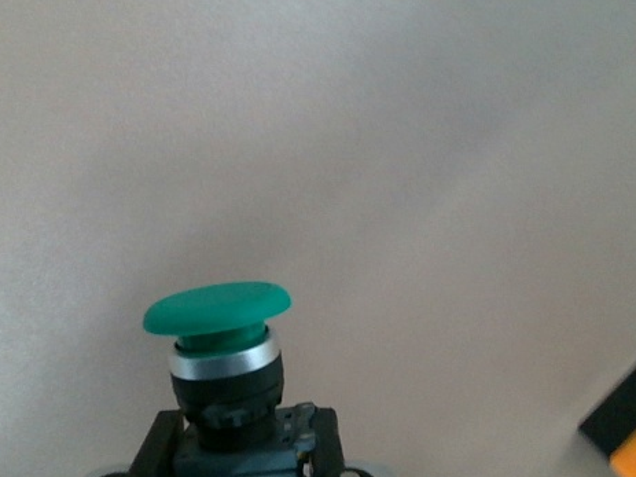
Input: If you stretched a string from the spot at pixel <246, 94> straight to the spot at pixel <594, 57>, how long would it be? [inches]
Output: ~7.0in
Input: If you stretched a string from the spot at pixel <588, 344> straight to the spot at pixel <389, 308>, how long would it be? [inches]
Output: ~5.0in
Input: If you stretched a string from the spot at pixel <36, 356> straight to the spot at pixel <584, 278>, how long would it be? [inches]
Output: ~12.5in
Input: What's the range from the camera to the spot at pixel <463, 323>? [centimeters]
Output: ~31.4cm
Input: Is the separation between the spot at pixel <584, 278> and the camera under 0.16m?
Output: no
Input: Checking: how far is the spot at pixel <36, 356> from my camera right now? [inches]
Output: ~11.4in
